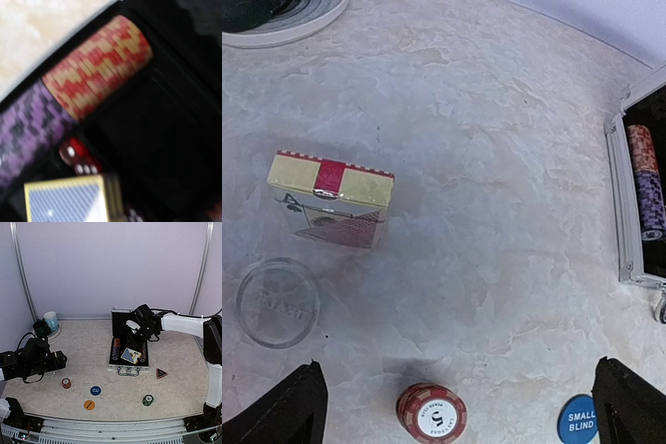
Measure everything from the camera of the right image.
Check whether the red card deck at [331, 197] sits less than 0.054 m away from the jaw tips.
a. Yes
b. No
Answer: b
